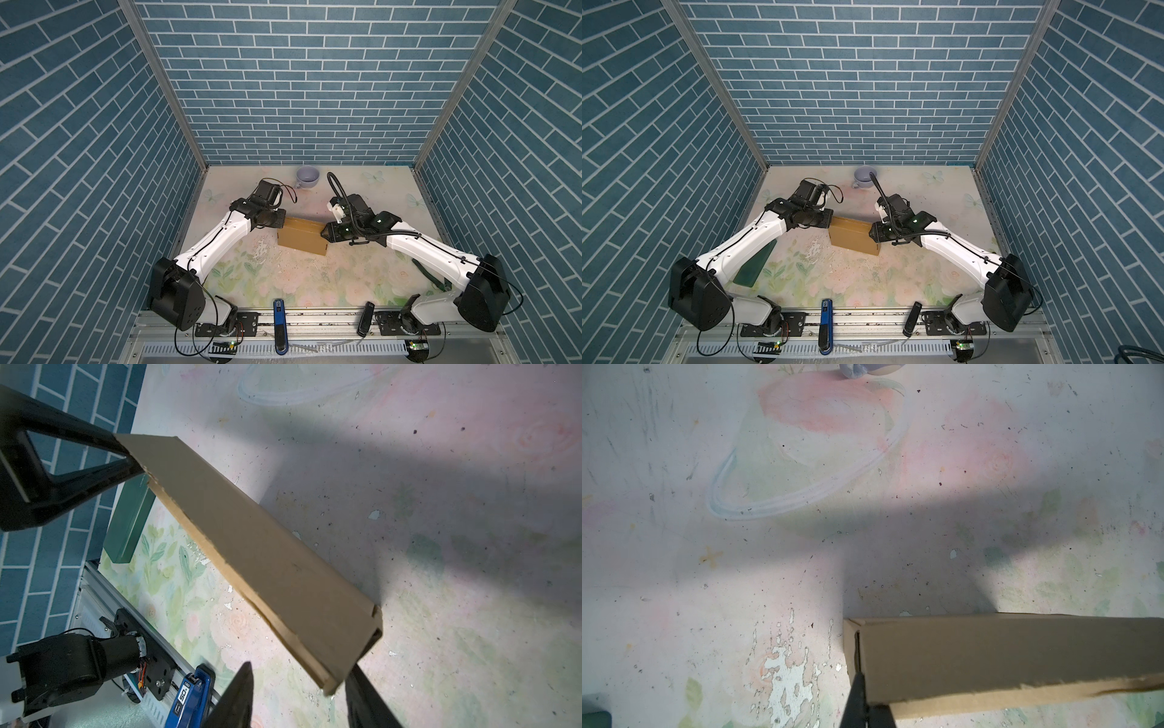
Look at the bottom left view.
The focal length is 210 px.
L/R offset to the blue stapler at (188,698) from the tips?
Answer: Roughly 0.150 m left.
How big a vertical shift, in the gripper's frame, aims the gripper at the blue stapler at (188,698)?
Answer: The blue stapler at (188,698) is 0.213 m down.
